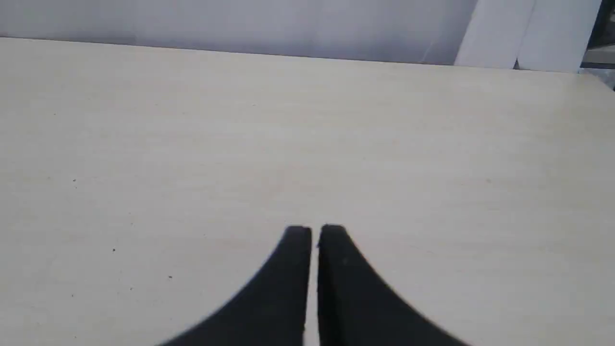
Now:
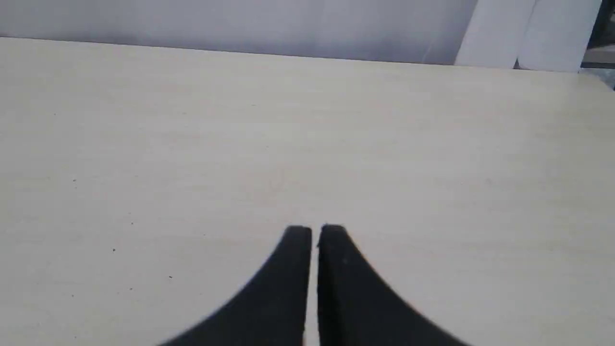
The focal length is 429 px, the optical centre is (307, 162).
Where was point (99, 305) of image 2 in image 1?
[98, 306]
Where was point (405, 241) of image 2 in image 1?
[403, 242]
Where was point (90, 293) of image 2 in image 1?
[89, 293]
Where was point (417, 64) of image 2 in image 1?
[416, 64]
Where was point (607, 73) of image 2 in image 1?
[607, 73]
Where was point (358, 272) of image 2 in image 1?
on the gripper
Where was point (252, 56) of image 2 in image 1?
[252, 57]
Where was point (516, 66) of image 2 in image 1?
[515, 66]
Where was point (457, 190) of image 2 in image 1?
[456, 190]
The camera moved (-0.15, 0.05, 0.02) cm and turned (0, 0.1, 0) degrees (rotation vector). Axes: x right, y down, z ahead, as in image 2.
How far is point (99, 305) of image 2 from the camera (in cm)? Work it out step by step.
Same point in image 1: (98, 306)
Lens distortion: small
Corrected for the turn = (98, 306) rotated by (0, -0.1, 0) degrees = (97, 306)
Disparity in x = 97 - 99 = -2 px, too small to triangulate
Estimated depth: about 29.2 cm
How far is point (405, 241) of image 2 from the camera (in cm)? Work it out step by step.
Same point in image 1: (403, 242)
Lens distortion: small
Corrected for the turn = (403, 242) rotated by (0, -0.1, 0) degrees = (402, 242)
Disparity in x = 402 - 405 = -3 px, too small to triangulate
Estimated depth: about 36.7 cm
